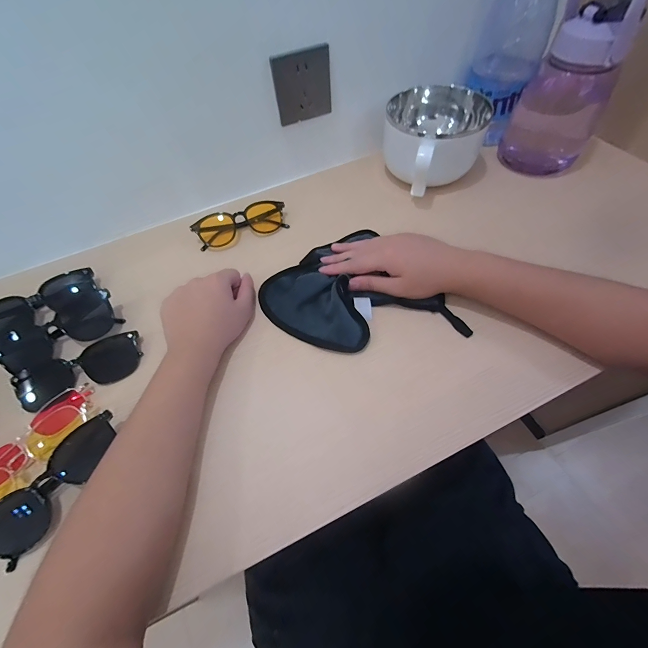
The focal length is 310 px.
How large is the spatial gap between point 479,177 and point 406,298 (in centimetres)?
29.7

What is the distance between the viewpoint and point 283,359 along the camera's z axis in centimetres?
36.4

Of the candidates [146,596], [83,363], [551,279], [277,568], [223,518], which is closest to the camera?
[146,596]

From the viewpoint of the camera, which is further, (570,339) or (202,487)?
(570,339)

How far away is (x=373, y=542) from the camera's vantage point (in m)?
0.442

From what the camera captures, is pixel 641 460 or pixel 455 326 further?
pixel 641 460

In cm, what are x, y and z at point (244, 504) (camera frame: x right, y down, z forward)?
(-7.6, 17.2, 29.2)

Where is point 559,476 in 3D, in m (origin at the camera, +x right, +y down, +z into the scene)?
(0.750, 0.485, 0.973)

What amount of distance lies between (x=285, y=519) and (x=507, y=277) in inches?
13.41

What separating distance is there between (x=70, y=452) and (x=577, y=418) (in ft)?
4.028

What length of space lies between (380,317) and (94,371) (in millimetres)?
349

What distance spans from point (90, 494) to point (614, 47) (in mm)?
726

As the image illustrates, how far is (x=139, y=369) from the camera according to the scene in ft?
1.212

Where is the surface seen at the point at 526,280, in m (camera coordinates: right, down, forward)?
(0.221, -0.047, 0.334)

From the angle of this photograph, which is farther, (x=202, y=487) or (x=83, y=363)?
(x=83, y=363)

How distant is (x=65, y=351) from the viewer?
1.258 ft

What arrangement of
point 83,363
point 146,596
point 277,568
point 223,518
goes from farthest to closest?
point 277,568
point 83,363
point 223,518
point 146,596

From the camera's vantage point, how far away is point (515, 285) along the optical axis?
1.113ft

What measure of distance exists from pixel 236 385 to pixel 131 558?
0.166 metres

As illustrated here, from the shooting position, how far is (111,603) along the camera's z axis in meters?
0.205

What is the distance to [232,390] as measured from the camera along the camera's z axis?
345 mm

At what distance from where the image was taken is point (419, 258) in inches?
14.23

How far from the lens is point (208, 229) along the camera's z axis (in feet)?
1.538
